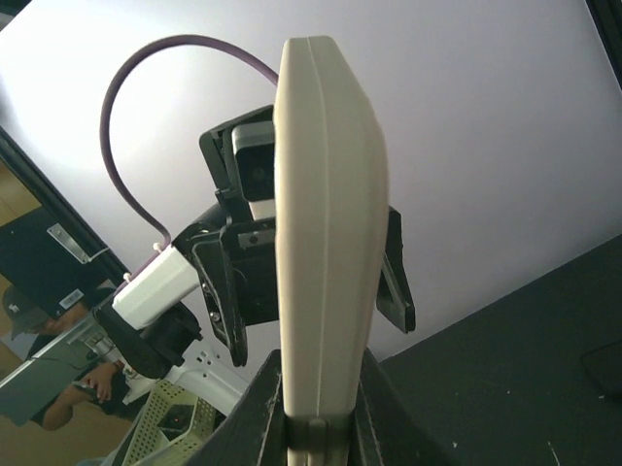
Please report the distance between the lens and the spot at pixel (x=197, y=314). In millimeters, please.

839 millimeters

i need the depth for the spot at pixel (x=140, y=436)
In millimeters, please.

981 millimeters

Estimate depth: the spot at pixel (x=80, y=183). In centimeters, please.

76.4 centimeters

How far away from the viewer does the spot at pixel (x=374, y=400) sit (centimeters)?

6.5 centimeters

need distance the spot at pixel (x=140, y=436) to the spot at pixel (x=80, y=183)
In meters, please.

0.668 meters

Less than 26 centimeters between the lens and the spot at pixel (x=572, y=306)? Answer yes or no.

No

